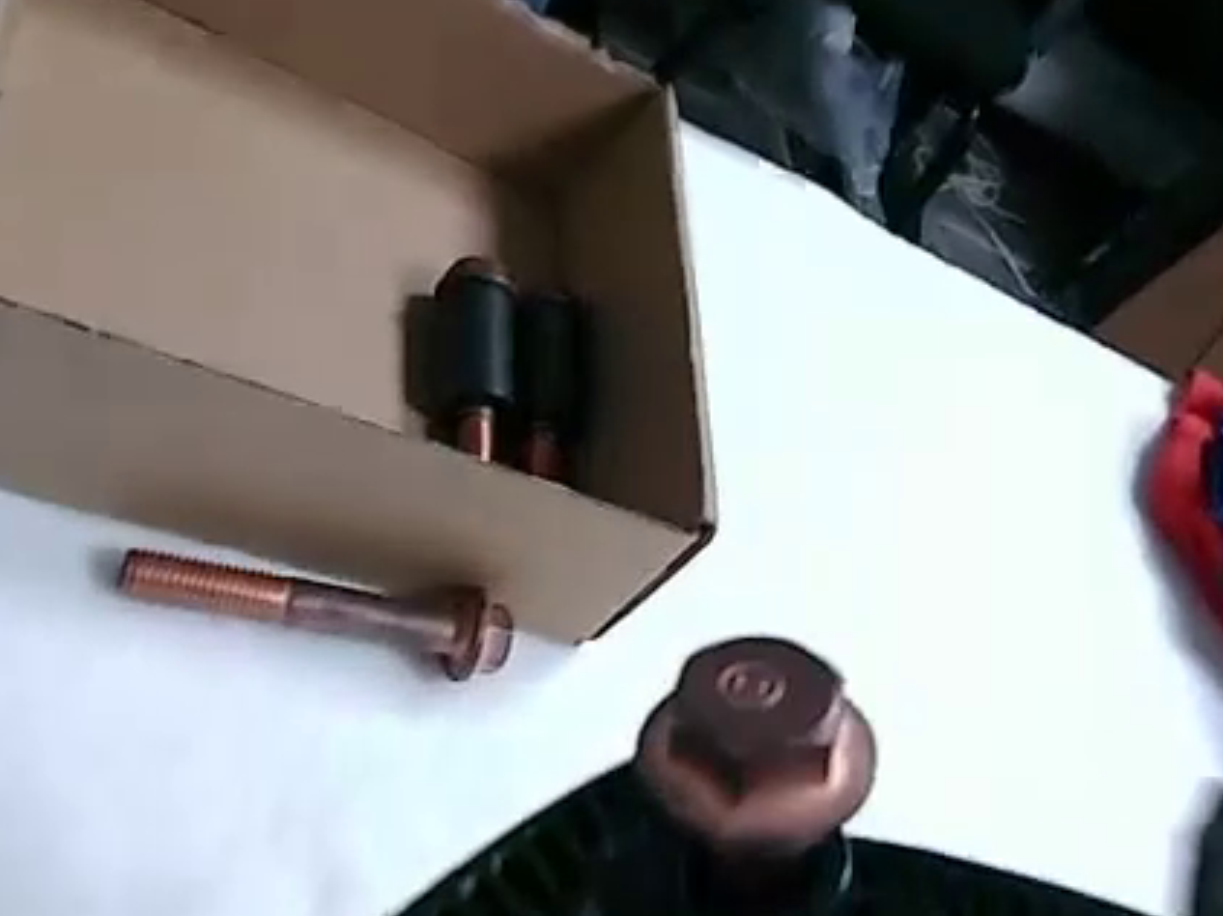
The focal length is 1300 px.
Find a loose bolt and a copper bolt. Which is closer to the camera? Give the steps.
Loose bolt: at (308, 598), depth ~ 25.7 cm
Copper bolt: at (757, 737), depth ~ 10.5 cm
Depths: 10.5 < 25.7
Closer to the camera: copper bolt
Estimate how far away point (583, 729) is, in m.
0.295
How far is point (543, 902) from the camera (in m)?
0.109
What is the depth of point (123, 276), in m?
0.279
